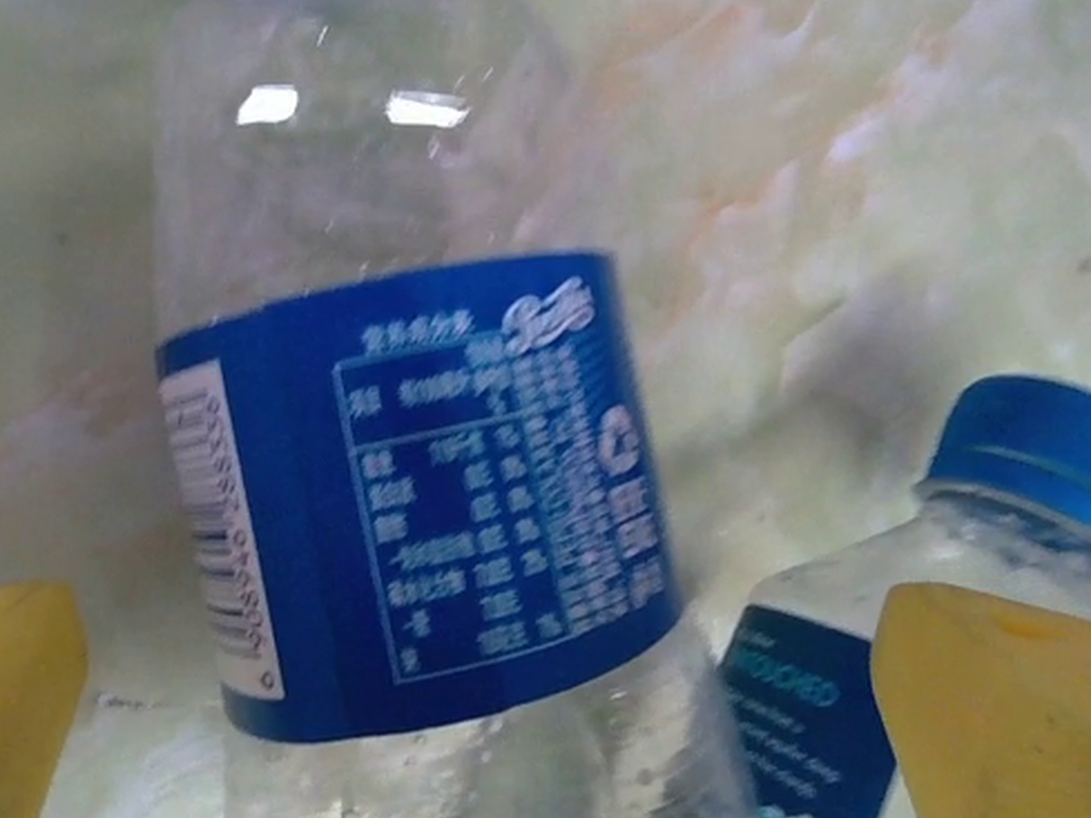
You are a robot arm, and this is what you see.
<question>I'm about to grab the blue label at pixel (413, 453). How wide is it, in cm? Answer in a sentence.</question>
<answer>Width-wise, the blue label at pixel (413, 453) comes in at 4.8 cm.</answer>
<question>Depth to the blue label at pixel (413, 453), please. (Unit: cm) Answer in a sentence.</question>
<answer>The blue label at pixel (413, 453) appears at a camera distance of 8.2 cm.</answer>
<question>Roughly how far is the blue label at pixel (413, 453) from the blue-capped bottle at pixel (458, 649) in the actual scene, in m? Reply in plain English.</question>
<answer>Straight-line distance, the blue label at pixel (413, 453) to the blue-capped bottle at pixel (458, 649): 0.018 m.</answer>
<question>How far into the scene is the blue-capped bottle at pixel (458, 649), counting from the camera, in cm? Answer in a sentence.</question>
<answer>Seen from the camera, the blue-capped bottle at pixel (458, 649) lies at a depth of 8.0 cm.</answer>
